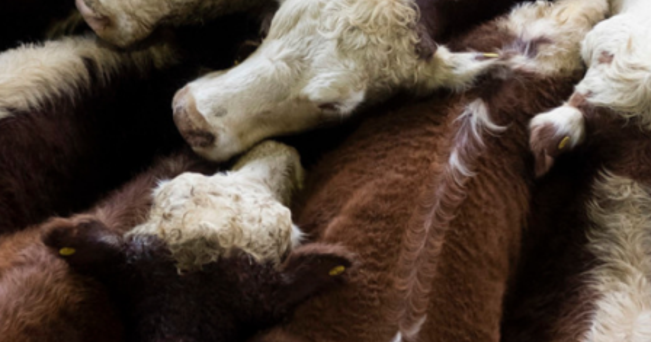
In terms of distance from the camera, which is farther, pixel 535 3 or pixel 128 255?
pixel 535 3

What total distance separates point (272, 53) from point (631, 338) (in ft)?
3.48

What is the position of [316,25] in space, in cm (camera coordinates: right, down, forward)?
(-2, -36, 237)

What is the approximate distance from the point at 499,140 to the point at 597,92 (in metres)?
0.27

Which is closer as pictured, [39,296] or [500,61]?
[39,296]

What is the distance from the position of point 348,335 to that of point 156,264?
0.45 metres

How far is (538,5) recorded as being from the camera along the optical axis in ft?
8.95

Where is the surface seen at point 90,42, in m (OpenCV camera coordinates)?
(-0.64, -0.35, 2.59)

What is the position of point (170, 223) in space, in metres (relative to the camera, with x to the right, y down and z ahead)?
(-0.34, 0.11, 2.12)

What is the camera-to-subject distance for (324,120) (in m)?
2.46

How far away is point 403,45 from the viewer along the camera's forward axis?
94.0 inches

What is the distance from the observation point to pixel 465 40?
8.66 ft

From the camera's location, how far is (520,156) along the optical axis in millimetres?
2420

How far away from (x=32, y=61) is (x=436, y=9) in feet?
3.48

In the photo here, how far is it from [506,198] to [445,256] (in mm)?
253

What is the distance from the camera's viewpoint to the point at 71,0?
2.80 metres

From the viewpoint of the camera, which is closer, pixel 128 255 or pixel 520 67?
pixel 128 255

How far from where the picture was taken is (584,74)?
2547 millimetres

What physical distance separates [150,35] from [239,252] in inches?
28.9

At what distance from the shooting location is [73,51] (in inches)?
99.8

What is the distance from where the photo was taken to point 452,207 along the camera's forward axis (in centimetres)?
225
